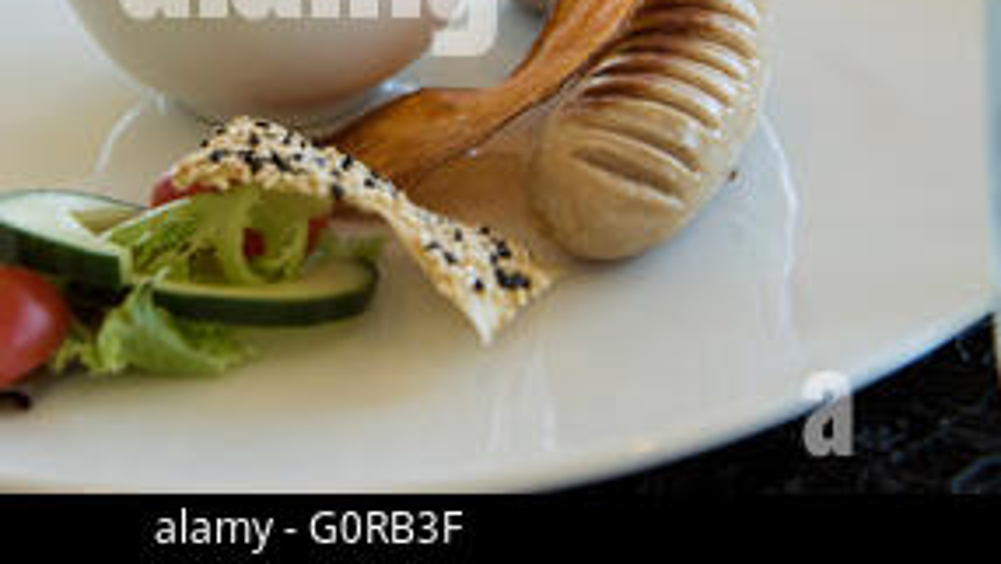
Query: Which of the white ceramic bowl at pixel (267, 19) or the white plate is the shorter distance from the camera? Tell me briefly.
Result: Should be the white plate.
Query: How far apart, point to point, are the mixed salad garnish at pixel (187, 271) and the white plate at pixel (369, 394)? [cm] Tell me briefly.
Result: roughly 4.6cm
